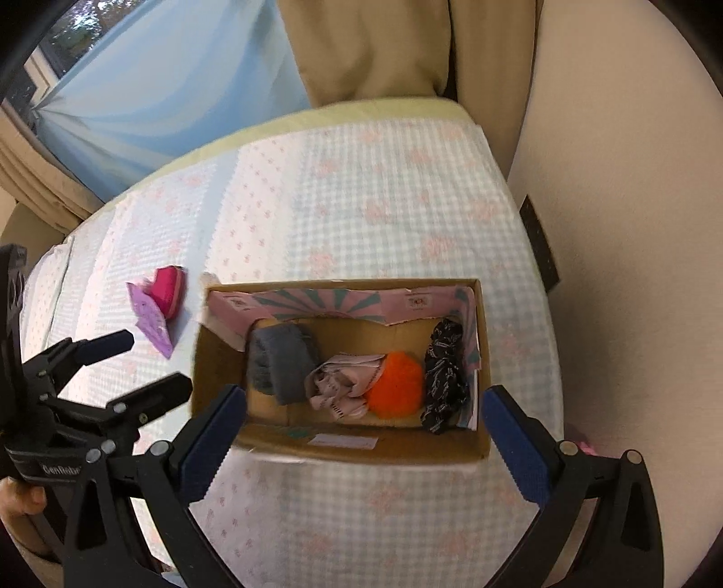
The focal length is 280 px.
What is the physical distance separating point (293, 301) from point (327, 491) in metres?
0.24

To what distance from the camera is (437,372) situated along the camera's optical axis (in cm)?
27.5

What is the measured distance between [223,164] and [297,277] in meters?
0.41

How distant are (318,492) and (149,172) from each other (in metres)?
1.36

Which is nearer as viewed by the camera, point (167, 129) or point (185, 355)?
point (185, 355)

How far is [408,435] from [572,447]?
8.99 inches

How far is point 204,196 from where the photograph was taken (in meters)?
0.52

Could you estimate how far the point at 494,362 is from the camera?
1.010 ft

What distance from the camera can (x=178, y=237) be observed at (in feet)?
1.63

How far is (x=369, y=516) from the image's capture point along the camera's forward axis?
269 millimetres

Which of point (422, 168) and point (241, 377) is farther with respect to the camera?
point (422, 168)

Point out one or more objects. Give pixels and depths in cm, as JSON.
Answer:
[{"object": "black patterned cloth", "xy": [443, 375], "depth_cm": 27.2}, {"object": "pale pink garment", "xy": [339, 380], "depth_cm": 27.7}, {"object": "checked bedspread", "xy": [384, 203], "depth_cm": 41.5}, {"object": "open cardboard box", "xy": [217, 362], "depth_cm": 31.1}, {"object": "grey rolled cloth", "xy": [280, 362], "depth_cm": 29.1}, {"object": "purple card", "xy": [153, 323], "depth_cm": 39.2}]

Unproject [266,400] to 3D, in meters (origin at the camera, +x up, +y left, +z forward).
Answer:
(-0.121, 0.126, 0.342)

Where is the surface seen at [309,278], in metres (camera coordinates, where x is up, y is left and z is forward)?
(0.045, 0.075, 0.397)

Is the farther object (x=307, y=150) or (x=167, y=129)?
(x=167, y=129)

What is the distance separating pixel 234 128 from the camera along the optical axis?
0.78 meters

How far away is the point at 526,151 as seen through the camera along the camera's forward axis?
52.5 centimetres

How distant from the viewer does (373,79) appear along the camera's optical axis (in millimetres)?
504
